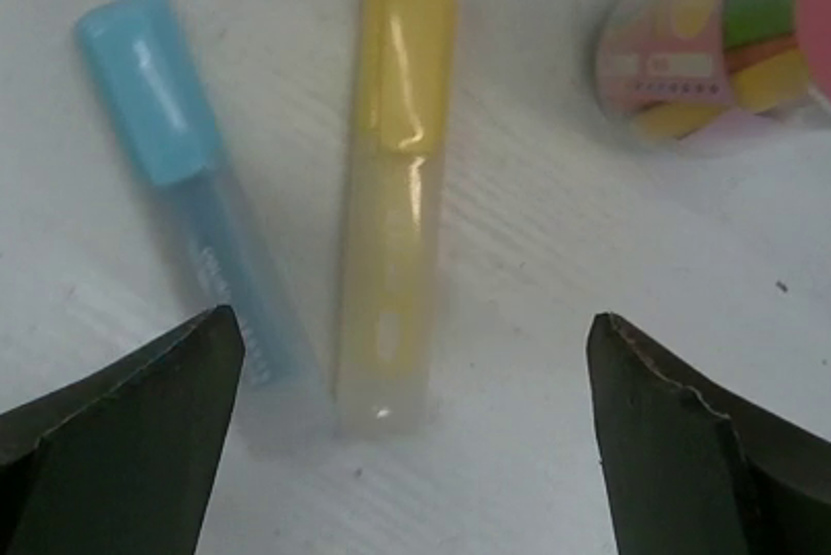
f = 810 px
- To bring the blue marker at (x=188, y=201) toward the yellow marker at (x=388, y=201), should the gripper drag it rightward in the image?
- yes
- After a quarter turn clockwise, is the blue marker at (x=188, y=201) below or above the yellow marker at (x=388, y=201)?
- above
